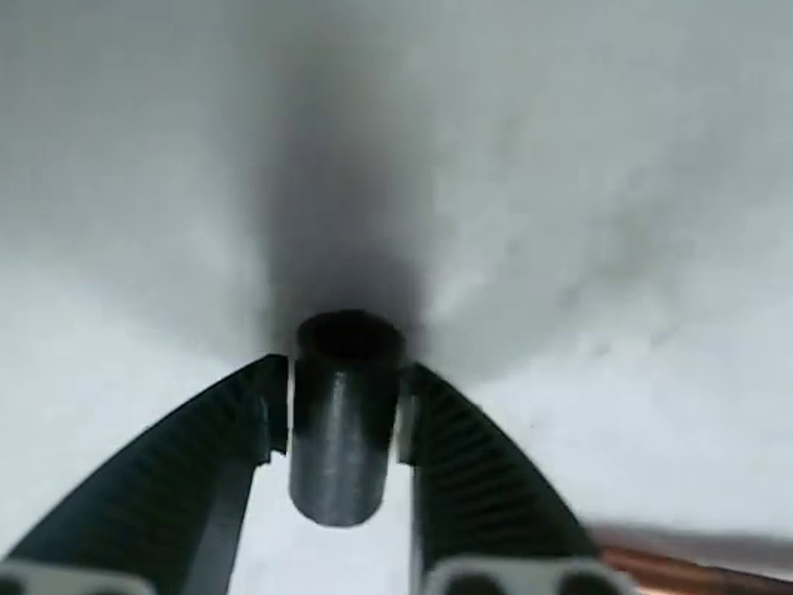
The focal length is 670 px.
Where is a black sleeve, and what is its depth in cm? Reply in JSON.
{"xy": [346, 442], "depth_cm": 12.0}
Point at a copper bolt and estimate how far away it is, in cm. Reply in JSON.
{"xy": [696, 583], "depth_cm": 13.9}
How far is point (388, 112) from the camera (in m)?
0.104
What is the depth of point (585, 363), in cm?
12.4
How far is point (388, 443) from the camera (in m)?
0.126
